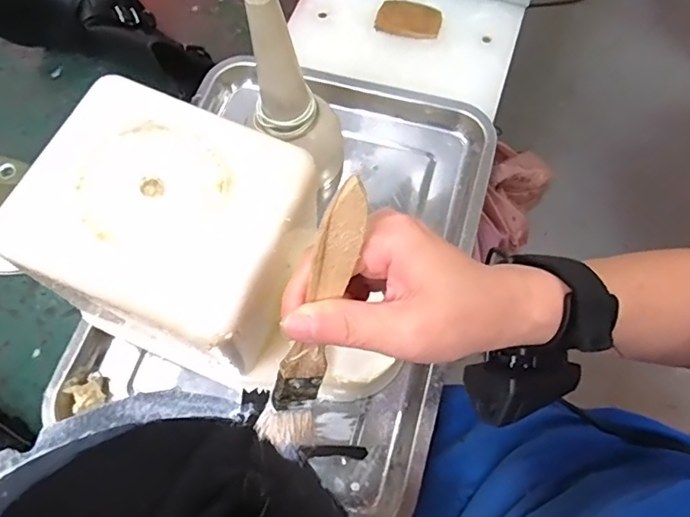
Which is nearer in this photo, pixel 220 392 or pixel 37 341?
pixel 220 392

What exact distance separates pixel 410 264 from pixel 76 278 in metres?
0.179

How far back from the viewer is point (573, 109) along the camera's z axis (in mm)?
1562

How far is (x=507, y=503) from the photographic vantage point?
384 millimetres

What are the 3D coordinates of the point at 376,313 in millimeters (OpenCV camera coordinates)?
(13, 23, 215)

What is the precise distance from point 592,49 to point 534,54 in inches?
7.98

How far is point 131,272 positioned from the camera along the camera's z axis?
27.0 centimetres

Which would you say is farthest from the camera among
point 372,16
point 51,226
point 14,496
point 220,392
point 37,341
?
point 372,16

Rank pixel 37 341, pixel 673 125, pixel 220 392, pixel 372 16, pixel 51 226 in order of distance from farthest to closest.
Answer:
pixel 673 125
pixel 372 16
pixel 37 341
pixel 220 392
pixel 51 226

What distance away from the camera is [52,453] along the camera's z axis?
0.208 meters

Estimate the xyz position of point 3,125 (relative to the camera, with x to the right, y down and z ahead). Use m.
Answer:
(-0.383, -0.150, 0.573)

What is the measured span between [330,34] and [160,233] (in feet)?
1.216

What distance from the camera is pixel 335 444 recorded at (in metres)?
0.395

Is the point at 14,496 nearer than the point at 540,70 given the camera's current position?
Yes

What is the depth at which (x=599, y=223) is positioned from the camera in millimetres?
1475

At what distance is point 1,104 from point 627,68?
5.549 ft

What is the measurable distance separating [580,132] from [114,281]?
155.0cm

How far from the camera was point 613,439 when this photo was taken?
16.18 inches

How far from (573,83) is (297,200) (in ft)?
5.169

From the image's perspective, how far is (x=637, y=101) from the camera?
1.574m

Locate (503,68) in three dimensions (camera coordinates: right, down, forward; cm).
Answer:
(16.6, -20.0, 53.5)

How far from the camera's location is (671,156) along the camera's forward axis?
1.491 meters

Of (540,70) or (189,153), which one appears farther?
(540,70)
